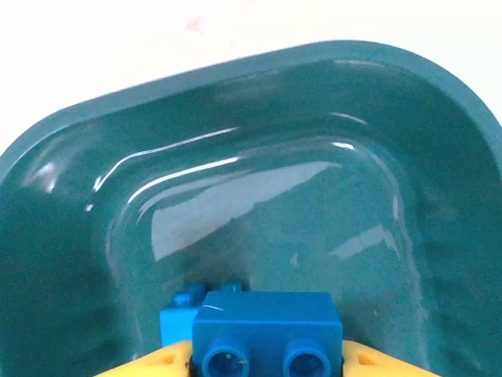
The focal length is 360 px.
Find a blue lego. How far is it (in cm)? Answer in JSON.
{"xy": [266, 343], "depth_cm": 7.5}
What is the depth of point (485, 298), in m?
0.12
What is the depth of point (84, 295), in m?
0.15
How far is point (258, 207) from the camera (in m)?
0.16
